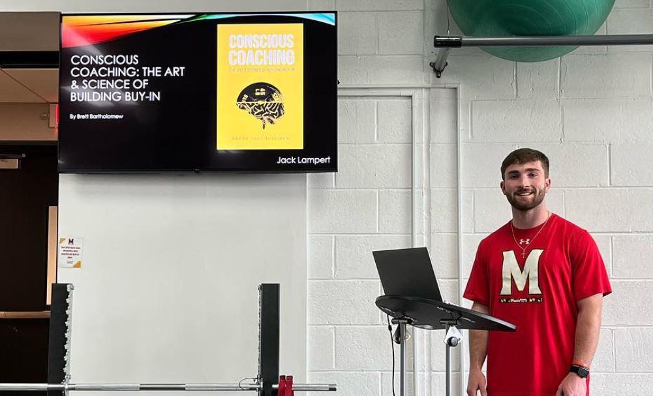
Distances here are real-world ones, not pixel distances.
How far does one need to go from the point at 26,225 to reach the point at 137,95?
10.8 feet

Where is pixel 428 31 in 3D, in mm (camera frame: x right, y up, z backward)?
(465, 758, -3536)

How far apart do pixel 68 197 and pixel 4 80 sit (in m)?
2.37

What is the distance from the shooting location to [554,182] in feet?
11.3

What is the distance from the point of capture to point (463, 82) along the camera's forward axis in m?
3.50

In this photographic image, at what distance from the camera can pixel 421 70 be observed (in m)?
3.52

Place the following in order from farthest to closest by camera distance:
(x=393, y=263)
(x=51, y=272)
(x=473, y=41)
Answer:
(x=51, y=272)
(x=473, y=41)
(x=393, y=263)

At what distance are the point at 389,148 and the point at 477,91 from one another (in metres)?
0.47

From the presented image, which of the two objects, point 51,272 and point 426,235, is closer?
point 426,235

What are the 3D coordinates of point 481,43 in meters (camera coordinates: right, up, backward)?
(0.61, 0.61, -3.06)

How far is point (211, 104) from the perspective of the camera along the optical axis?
341 cm

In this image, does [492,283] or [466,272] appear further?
[466,272]

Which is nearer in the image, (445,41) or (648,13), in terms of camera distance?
(445,41)

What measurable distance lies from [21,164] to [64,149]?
125 inches

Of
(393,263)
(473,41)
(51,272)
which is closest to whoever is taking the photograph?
(393,263)

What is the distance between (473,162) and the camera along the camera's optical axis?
3.48m

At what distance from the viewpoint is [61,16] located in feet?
11.3

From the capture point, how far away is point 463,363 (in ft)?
11.1

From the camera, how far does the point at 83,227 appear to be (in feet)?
11.4

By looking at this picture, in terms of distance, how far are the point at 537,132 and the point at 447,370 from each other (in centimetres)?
143

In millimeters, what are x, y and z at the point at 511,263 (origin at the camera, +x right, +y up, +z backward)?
(668, -234, -2798)

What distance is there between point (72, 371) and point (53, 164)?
320cm

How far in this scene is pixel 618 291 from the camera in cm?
342
